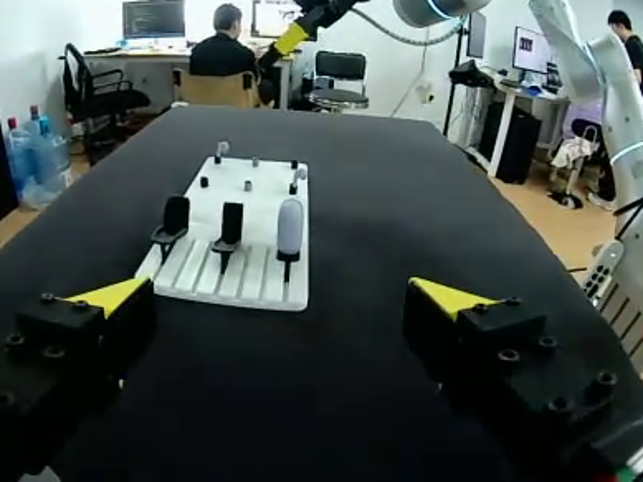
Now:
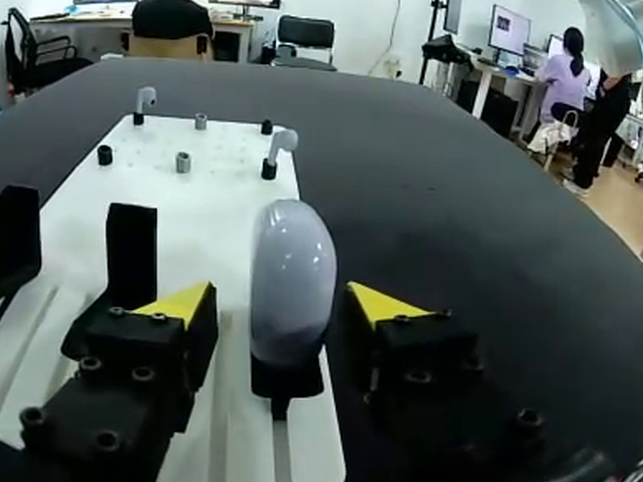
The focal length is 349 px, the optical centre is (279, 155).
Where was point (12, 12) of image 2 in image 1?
[68, 47]
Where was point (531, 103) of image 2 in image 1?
[558, 119]
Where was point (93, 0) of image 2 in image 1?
[142, 35]
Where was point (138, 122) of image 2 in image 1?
[217, 162]
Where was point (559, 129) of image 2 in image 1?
[579, 145]
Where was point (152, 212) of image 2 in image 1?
[242, 205]
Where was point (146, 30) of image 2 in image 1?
[200, 70]
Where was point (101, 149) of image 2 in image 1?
[202, 179]
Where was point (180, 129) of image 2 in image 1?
[244, 166]
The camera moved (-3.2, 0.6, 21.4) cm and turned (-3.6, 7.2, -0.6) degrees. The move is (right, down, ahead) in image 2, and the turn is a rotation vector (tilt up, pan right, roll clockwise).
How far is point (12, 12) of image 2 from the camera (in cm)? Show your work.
Same point in image 1: (68, 47)
Lens distortion: too large to triangulate
Depth by eye: about 156.1 cm
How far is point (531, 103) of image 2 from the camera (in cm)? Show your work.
Same point in image 1: (558, 119)
Lens distortion: too large to triangulate
Depth by eye: about 266.0 cm
